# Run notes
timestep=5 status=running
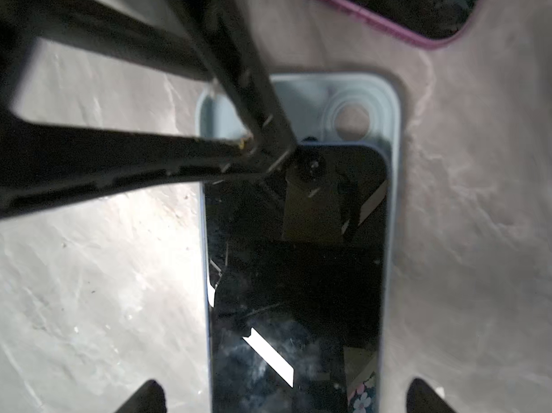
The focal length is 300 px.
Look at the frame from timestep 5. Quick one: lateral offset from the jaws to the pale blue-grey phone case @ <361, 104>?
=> right 3.4cm
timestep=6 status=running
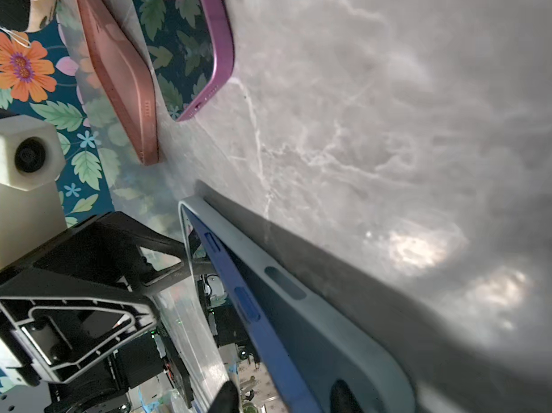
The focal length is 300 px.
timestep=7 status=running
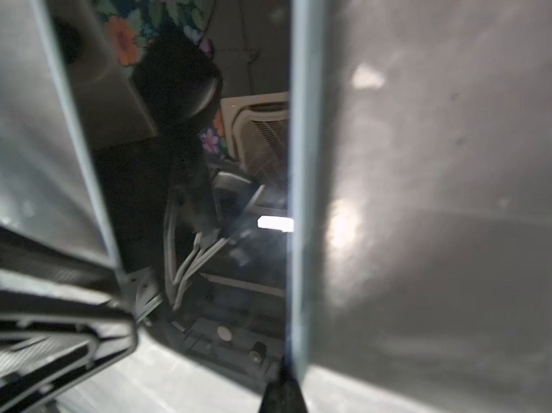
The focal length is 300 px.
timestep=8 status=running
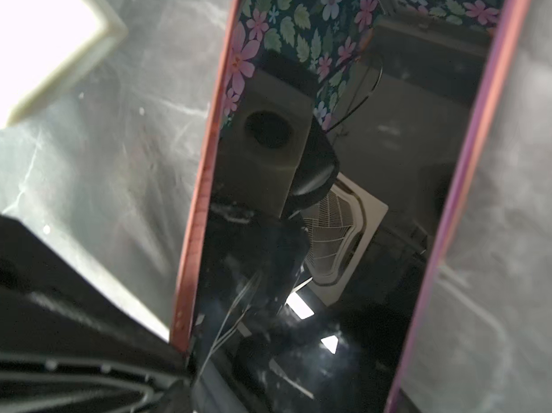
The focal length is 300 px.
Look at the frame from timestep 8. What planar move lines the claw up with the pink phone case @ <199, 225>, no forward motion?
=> left 2.7cm / up 3.9cm
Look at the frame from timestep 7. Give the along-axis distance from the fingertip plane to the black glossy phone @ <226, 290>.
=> 2.4cm
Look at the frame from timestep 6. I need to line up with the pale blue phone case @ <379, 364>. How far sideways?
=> right 2.9cm
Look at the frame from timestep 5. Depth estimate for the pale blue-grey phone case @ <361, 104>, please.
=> 11.7cm
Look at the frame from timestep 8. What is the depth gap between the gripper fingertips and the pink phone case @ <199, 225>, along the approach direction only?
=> 3.4cm
